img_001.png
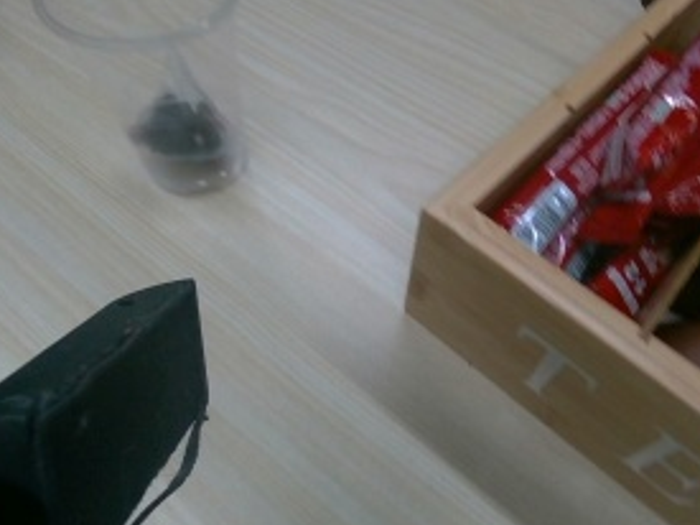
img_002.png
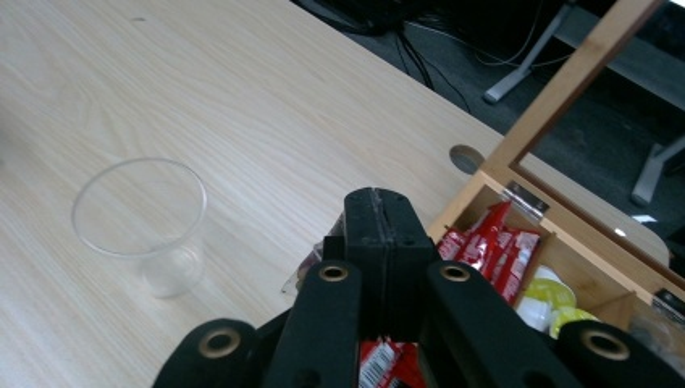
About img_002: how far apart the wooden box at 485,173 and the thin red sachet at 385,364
Roughly 189mm in a straight line.
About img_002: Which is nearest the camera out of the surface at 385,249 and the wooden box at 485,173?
Pretty sure it's the surface at 385,249.
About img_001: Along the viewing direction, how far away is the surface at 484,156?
About 193mm.
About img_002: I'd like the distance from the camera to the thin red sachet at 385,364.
209mm.
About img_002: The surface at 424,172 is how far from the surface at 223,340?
About 366mm.
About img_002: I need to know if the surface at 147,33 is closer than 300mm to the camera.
No.
